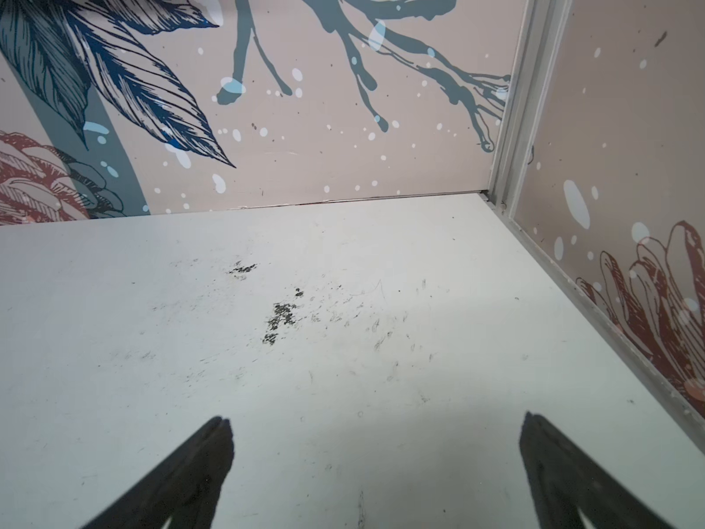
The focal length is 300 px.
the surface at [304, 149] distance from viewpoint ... 456 millimetres
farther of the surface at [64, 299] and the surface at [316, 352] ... the surface at [64, 299]
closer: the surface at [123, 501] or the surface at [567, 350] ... the surface at [123, 501]
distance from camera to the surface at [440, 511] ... 165 millimetres
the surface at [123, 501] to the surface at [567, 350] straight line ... 284 millimetres
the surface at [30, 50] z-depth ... 384 millimetres
